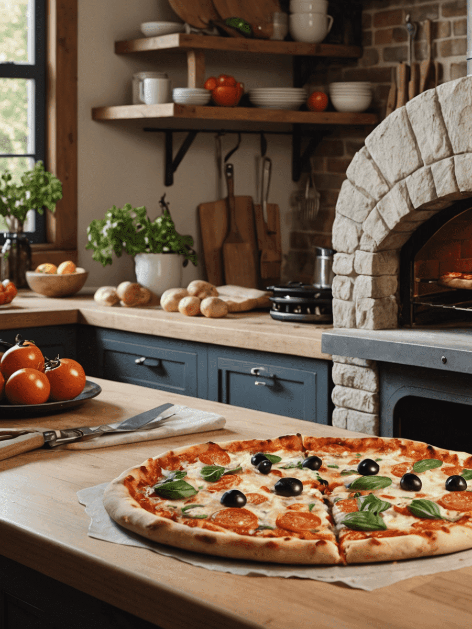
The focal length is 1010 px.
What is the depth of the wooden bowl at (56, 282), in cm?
429.7
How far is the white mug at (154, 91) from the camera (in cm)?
449.2
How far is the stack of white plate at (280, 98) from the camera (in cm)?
468.4
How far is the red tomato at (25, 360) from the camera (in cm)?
213.9
